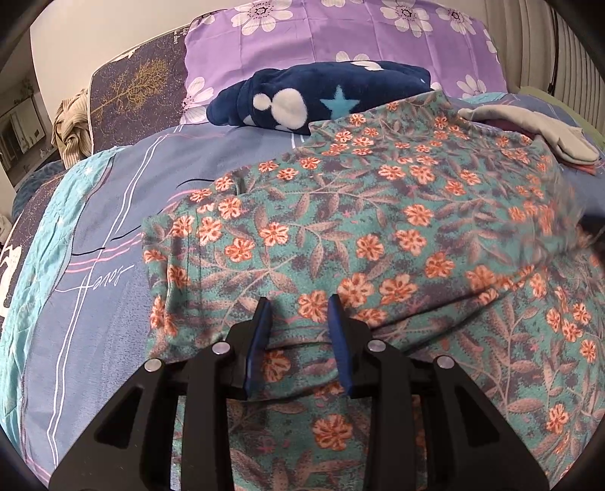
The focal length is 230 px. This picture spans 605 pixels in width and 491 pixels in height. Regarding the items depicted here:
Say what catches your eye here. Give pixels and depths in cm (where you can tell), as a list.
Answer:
- purple flowered pillow (340, 33)
- bed sheet (114, 196): 31.8 cm
- floral garment (378, 234): 13.6 cm
- navy star-patterned fleece (321, 98): 28.2 cm

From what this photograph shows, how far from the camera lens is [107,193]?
0.319m

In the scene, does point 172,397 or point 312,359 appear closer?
point 172,397

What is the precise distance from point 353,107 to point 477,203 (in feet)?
0.702

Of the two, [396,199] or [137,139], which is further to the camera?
[137,139]

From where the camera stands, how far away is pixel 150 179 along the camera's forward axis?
0.342m

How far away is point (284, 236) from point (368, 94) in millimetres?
249

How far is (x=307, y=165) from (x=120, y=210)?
1.057 feet

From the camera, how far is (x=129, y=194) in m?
0.322

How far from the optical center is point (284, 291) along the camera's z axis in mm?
124

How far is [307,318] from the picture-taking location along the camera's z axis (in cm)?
11.3

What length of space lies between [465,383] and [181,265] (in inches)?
6.51

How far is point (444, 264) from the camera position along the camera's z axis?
4.61 inches

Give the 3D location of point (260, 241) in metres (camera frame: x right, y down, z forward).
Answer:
(-0.025, -0.003, 0.148)

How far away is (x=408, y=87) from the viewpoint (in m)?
0.235

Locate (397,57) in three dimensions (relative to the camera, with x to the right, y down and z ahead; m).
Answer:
(0.386, -0.743, 0.625)

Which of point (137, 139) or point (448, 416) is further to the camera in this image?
point (137, 139)

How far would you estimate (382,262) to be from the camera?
12.5 cm
